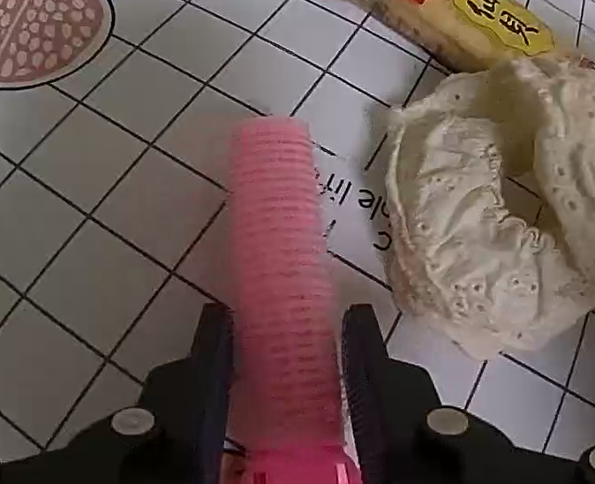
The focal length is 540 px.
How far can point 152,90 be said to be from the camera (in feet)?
0.54

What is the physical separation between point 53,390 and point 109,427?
5.5cm

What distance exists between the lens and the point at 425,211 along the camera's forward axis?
0.457 feet

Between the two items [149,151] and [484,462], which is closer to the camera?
[484,462]

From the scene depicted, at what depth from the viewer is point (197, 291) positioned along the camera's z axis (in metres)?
0.14

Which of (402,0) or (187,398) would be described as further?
(402,0)

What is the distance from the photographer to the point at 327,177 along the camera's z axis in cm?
16.1

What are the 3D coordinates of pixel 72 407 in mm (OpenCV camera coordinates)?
(-55, 42, 122)

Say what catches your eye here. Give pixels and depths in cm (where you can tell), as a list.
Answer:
- cream lace scrunchie (532, 194)
- pink hair roller (276, 212): 13.0 cm
- yellow snack packet (462, 9): 16.9 cm

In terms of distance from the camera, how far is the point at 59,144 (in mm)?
150

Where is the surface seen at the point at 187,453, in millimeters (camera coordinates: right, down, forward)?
(-16, 32, 77)

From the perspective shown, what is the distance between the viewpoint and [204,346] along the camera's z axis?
104mm

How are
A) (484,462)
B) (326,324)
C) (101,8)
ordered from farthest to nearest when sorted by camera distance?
(101,8)
(326,324)
(484,462)

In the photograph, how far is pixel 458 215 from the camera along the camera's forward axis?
0.14 metres

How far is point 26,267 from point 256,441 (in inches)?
3.00

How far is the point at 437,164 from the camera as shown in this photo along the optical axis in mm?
143

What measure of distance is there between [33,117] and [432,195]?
0.398 feet

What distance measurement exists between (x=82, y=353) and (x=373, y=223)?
8.9 centimetres
